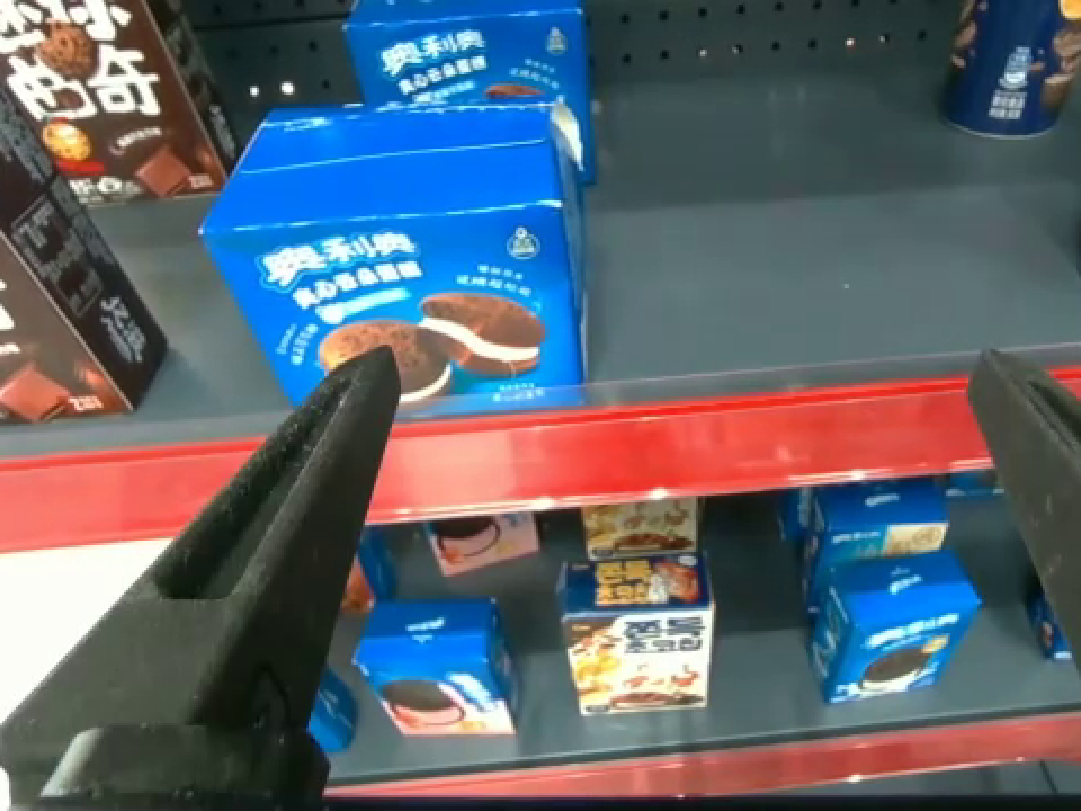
If this photo were rotated 180 degrees, would the blue cardboard box at (x=899, y=607) end up right of centre?
1: no 2: yes
-> 1
If the blue cardboard box at (x=899, y=607) were knocked straight sideways toward the closer of the photo's left and right edges, which edge would it head for, right or left?
1: right 2: left
-> 1
